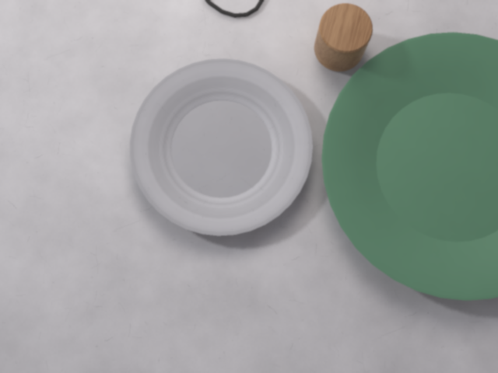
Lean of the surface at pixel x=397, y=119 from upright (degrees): 89
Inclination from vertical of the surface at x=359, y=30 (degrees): 90
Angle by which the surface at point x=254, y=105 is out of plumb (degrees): 62
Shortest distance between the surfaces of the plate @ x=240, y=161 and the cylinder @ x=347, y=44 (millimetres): 39
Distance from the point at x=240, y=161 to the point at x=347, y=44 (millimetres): 127
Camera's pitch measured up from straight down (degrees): 11
